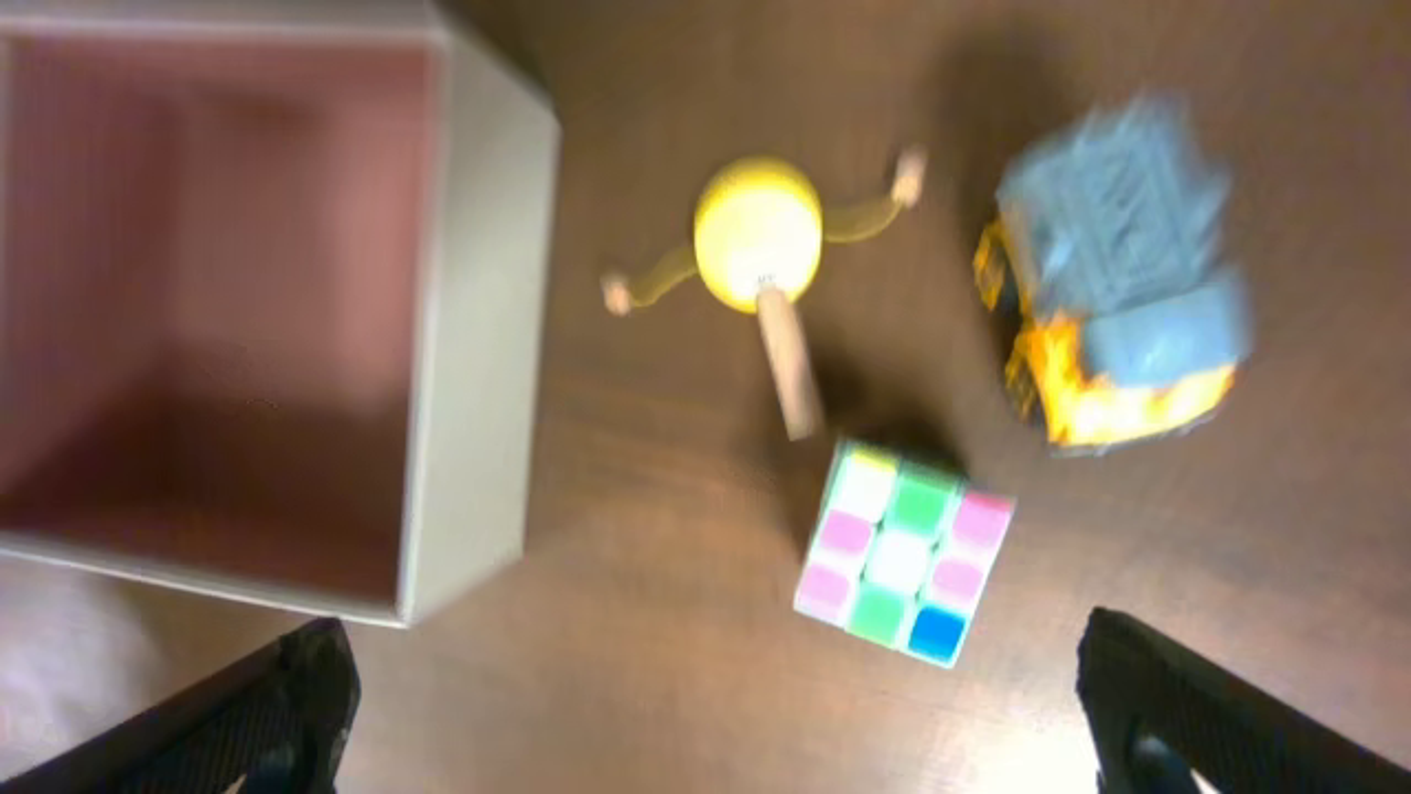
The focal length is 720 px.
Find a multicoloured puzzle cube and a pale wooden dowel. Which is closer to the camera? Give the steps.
Multicoloured puzzle cube: at (909, 537), depth ≈ 23.7 cm
Pale wooden dowel: at (781, 327), depth ≈ 28.2 cm
Comparison: 23.7 < 28.2
Answer: multicoloured puzzle cube
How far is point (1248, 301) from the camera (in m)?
0.26
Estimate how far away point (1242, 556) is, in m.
0.27
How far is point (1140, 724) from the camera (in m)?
0.08
